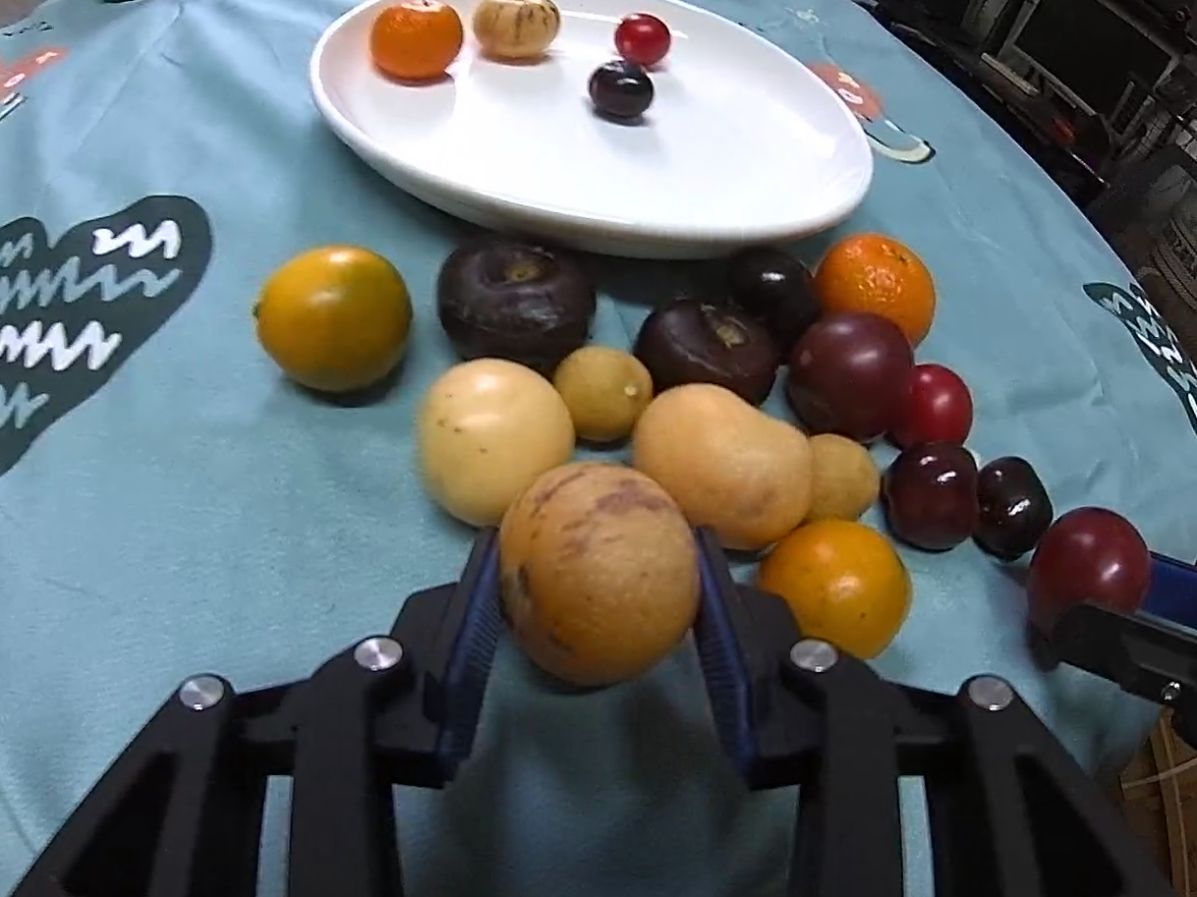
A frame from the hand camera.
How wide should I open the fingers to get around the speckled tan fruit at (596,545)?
Looks like 3.4 cm.

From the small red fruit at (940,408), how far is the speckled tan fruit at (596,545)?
Around 13.3 cm, point to point.

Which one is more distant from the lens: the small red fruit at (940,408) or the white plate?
The white plate is further away.

